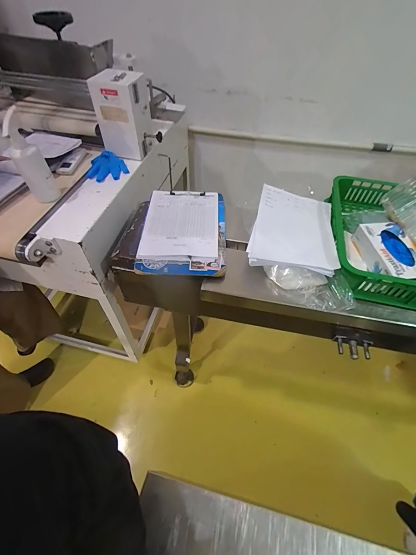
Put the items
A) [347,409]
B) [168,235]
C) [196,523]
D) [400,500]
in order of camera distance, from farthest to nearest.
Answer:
[347,409] → [400,500] → [168,235] → [196,523]

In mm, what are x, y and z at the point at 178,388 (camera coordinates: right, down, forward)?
(-154, 573, 1361)

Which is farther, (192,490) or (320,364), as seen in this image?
(320,364)

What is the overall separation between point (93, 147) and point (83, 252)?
1.363 ft

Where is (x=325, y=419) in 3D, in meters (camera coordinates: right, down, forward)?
(0.604, 0.731, 1.362)

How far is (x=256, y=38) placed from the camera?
1.196 metres

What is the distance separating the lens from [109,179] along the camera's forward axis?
0.819 metres

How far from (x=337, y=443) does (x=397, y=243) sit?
108.9 cm

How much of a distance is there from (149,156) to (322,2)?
1.035m

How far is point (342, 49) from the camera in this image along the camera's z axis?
1272 millimetres

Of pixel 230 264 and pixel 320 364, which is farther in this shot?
pixel 320 364

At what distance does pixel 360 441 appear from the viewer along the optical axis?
1270mm

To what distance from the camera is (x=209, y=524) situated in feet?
1.445

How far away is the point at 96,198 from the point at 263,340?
3.648 feet

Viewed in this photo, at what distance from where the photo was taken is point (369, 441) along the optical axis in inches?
49.62

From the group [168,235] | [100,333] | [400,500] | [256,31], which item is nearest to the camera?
[168,235]

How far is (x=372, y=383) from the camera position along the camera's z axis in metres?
1.388

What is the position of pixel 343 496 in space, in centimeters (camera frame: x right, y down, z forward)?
(55.2, 89.4, 107.8)

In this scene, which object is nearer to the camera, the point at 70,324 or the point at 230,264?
the point at 230,264

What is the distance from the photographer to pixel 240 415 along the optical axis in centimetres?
129.6

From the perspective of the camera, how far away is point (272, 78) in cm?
132.5

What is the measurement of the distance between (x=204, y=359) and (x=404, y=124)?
1.644 metres

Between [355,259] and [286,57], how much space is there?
44.94 inches
